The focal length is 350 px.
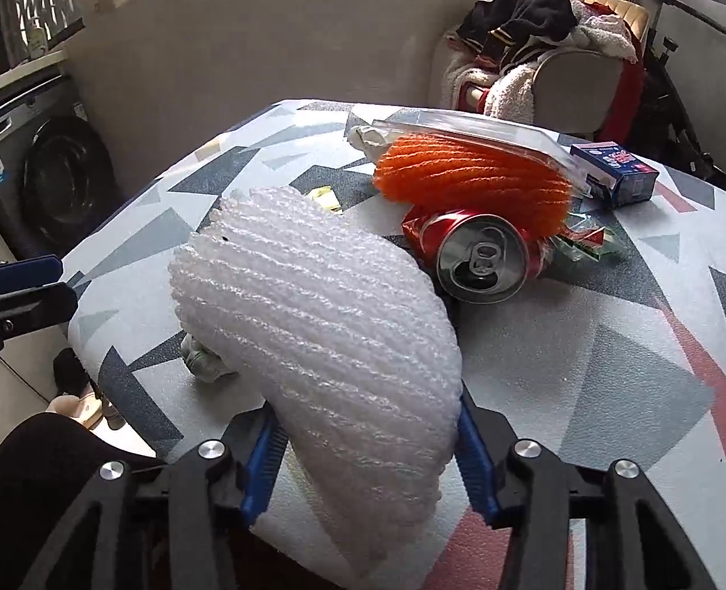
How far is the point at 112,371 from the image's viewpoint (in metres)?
0.217

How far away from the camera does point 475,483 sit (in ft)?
0.260

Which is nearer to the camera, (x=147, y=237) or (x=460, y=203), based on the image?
(x=460, y=203)

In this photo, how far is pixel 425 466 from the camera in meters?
0.095

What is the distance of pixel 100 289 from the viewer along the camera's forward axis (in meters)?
0.289

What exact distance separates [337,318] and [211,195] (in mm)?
361

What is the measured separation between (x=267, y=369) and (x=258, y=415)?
0.050 feet

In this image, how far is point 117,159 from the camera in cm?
110.3

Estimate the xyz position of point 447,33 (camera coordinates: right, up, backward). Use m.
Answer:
(0.275, 0.868, -0.905)

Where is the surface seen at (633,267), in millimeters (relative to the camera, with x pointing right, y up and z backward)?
(223, 23, -226)

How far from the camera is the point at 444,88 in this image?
95.4cm

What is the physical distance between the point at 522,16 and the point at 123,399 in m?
1.053

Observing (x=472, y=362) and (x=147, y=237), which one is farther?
(x=147, y=237)

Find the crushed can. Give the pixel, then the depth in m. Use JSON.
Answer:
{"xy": [478, 258], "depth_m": 0.177}

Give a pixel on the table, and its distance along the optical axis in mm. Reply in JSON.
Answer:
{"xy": [626, 363], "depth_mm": 171}

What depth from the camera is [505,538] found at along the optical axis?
122 mm

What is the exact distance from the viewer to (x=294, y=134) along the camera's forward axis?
49.6 centimetres

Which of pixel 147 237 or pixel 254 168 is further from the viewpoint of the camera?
pixel 254 168

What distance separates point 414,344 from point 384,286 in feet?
0.064
